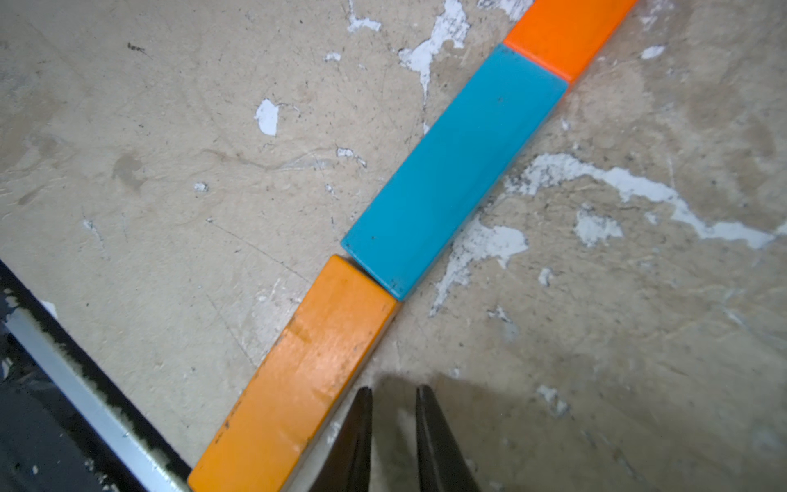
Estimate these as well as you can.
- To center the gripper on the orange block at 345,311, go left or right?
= left
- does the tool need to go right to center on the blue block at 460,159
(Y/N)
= Y
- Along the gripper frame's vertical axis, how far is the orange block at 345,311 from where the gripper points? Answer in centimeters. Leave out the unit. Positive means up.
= 2.8
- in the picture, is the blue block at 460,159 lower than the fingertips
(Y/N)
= N
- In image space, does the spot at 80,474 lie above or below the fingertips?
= below
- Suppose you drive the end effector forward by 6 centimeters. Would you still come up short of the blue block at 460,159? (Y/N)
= N
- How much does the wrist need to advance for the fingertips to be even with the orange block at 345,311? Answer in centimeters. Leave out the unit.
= 1.2
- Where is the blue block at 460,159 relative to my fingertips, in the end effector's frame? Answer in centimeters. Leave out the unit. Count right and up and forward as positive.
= 2.3, 7.0, 3.5
